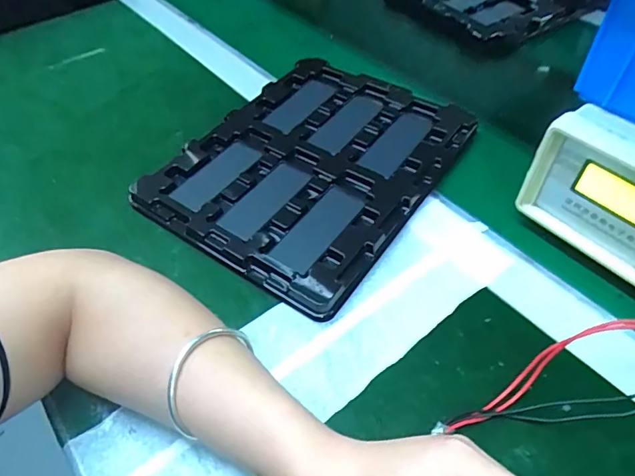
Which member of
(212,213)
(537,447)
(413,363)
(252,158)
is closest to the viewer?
(537,447)

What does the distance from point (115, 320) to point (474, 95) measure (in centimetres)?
60.7

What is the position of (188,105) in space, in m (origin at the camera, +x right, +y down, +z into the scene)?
(-0.165, -0.170, 0.581)

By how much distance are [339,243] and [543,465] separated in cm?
20.3

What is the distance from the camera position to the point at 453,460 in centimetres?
20.8

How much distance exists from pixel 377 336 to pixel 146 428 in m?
0.17

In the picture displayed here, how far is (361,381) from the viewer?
1.016ft

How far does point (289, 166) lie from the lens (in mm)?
433

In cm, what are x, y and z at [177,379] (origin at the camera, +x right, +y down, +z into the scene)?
(-7.9, 8.0, 25.7)

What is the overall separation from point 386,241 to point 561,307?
0.14 meters

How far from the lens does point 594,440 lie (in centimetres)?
27.6

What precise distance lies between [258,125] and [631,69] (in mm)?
319

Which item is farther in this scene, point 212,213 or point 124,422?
point 212,213

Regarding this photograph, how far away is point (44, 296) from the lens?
26.3 cm

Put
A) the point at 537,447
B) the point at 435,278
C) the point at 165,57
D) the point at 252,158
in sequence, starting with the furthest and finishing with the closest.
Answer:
the point at 165,57, the point at 252,158, the point at 435,278, the point at 537,447

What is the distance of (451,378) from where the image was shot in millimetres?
311

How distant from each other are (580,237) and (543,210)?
35mm

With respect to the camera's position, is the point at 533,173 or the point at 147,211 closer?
the point at 533,173

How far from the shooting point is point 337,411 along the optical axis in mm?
299

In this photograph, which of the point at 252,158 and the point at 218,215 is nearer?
the point at 218,215

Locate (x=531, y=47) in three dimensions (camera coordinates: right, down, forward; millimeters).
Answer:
(296, -265, 631)

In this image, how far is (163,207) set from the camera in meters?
0.40

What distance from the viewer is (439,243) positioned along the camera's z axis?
0.38 metres
